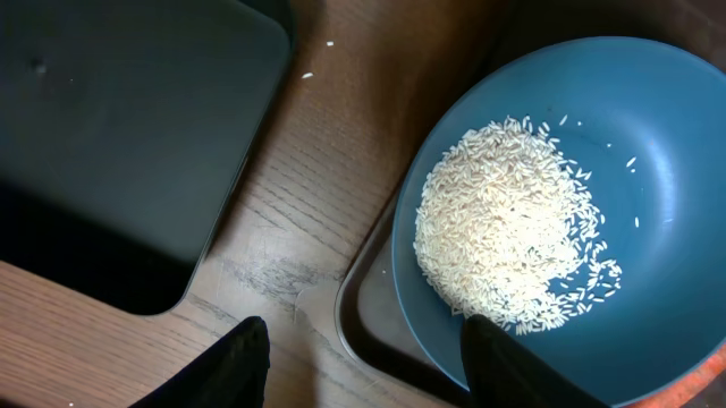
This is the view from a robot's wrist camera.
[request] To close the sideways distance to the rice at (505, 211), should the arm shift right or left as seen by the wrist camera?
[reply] right
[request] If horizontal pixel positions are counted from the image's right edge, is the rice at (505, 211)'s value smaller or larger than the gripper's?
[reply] smaller
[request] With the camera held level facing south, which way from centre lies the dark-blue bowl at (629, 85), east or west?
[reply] west
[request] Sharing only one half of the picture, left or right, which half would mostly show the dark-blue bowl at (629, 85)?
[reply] right
